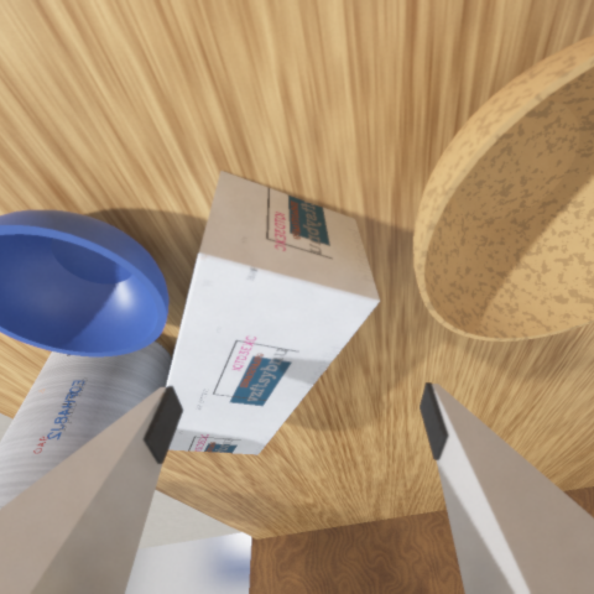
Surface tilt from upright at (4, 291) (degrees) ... 21
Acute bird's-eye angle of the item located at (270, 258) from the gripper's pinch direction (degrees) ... 65
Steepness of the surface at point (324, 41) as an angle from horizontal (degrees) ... 0
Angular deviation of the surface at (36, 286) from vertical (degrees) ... 39
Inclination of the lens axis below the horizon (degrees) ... 45
